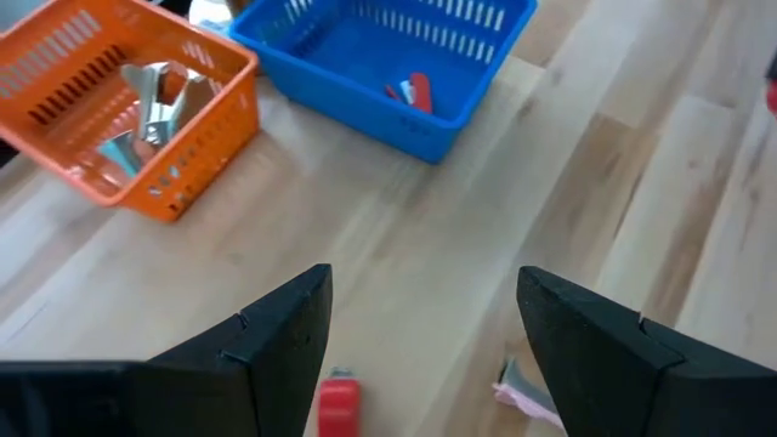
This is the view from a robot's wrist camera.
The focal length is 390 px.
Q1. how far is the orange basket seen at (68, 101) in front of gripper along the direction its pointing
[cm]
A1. Measured along the approach axis, the fingertips are short of the orange basket seen at (68, 101) by 19.4 centimetres.

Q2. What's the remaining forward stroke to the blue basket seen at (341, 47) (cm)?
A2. Measured along the approach axis, the fingertips are short of the blue basket seen at (341, 47) by 23.1 centimetres.

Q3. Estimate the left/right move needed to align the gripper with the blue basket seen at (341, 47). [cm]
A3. Centering the tool tip on the blue basket seen at (341, 47) calls for a sideways translation of 4.9 centimetres left.

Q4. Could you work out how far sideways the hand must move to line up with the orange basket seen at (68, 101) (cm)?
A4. Relative to the jaws, the side-to-side position of the orange basket seen at (68, 101) is 24.2 centimetres left.

